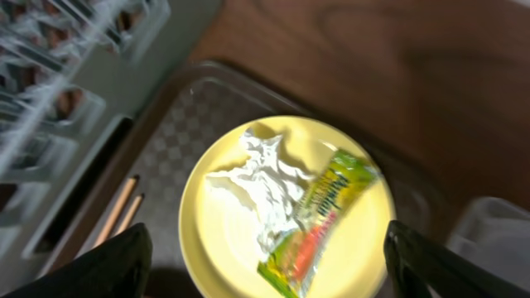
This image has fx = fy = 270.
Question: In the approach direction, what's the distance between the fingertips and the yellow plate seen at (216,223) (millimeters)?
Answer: 124 mm.

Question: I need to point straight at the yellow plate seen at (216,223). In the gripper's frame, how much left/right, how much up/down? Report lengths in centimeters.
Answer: 4.3 cm left / 9.5 cm down.

